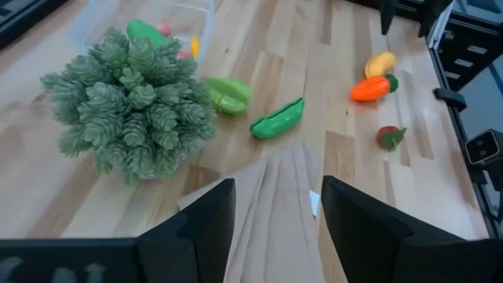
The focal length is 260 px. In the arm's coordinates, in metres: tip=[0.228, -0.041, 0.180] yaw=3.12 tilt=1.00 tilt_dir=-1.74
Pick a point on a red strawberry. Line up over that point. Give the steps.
Red strawberry: at (390, 134)
Spot straight below the gripper: (225, 270)
Gap right in the picture ~ 0.226 m
Gap up in the picture ~ 0.181 m
Picture right, in the arm's axes = (cos(yaw), sin(yaw)) = (cos(3.12), sin(3.12)) = (-1.000, 0.022)
Picture up, in the arm's axes = (-sin(yaw), cos(yaw)) = (-0.022, -1.000)
Move = gap right * picture right + gap up * picture up = 0.226 * (-1.000, 0.022) + 0.181 * (-0.022, -1.000) = (-0.230, -0.176) m
Target = tip + move = (0.228, -0.041) + (-0.230, -0.176) = (-0.002, -0.217) m
Distance to move = sqrt((-0.230)**2 + (-0.176)**2) = 0.290 m
Lined up before moving (within 0.02 m)? 0.290 >= 0.02, so no
